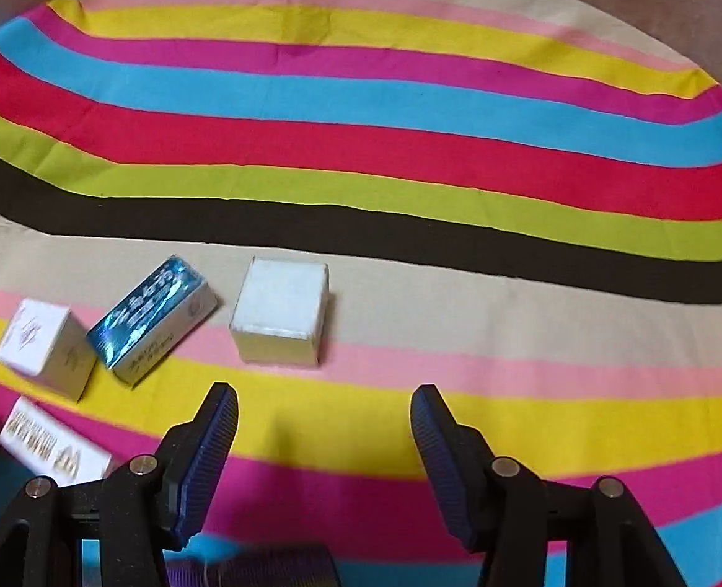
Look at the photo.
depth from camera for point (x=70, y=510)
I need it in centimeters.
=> The range from the camera to point (x=70, y=510) is 5.5 centimeters.
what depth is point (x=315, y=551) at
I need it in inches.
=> In camera coordinates, point (x=315, y=551) has a depth of 5.0 inches.
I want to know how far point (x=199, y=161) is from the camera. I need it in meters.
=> From where the picture was taken, point (x=199, y=161) is about 0.282 meters away.
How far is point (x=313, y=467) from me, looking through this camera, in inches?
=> Point (x=313, y=467) sits 6.5 inches from the camera.
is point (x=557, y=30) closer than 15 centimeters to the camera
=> no
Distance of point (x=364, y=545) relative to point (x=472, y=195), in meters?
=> From point (x=472, y=195) to point (x=364, y=545) it is 0.245 meters.
